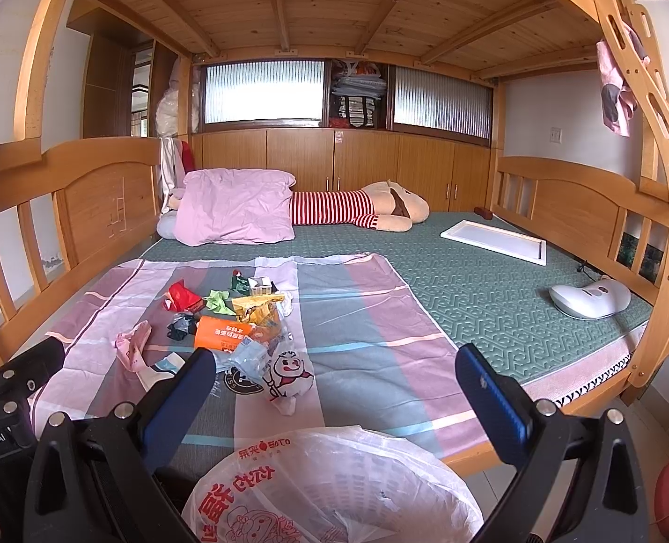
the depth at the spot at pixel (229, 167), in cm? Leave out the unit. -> 148.7
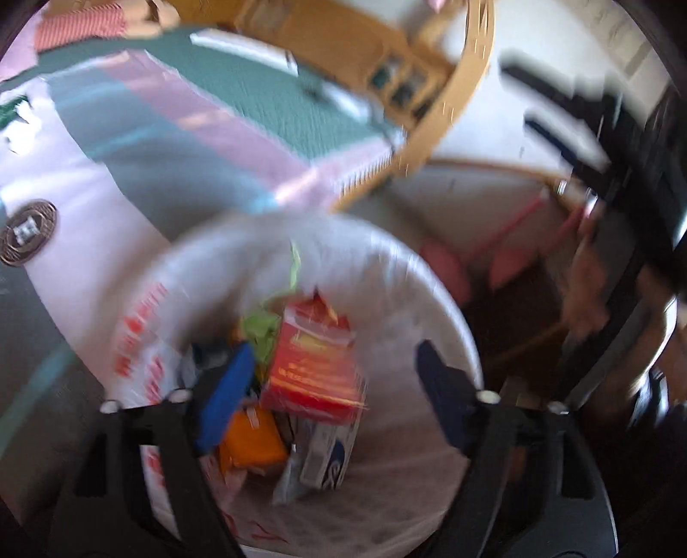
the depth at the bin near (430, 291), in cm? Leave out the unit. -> 23.8
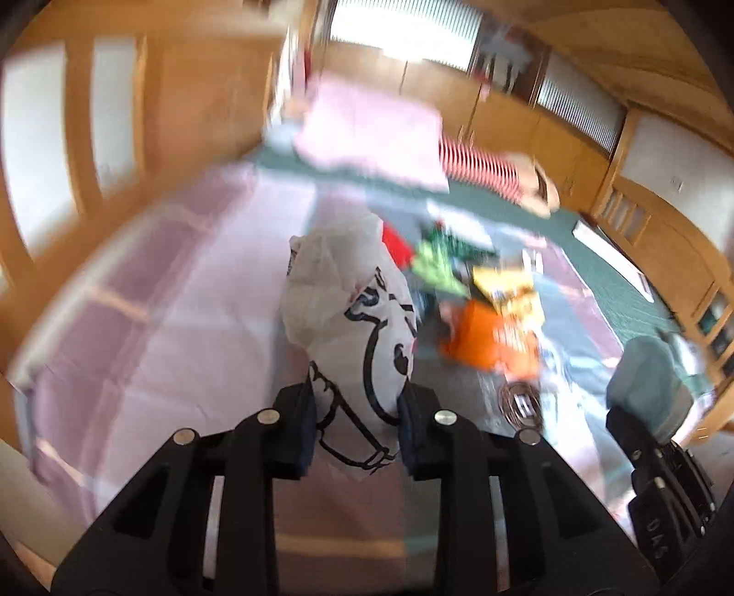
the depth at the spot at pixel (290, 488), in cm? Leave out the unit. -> 17.3
